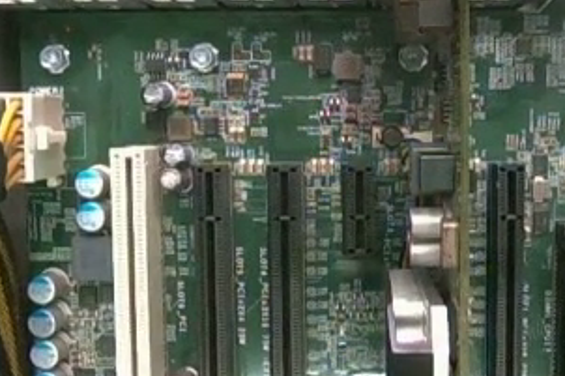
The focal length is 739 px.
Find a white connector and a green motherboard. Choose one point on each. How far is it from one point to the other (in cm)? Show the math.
White connector: pixel (133, 290), depth ≈ 20.1 cm
Green motherboard: pixel (292, 111), depth ≈ 20.8 cm
Gap across the image ≈ 6.5 cm
Depth gap = 20.8 - 20.1 = 0.7 cm
Total distance = √(gap across the image² + depth gap²) = √(6.5² + 0.7²) = 6.5 cm
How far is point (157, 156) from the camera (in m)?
0.203
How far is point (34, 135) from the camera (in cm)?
18.8
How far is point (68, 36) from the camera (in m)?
0.207
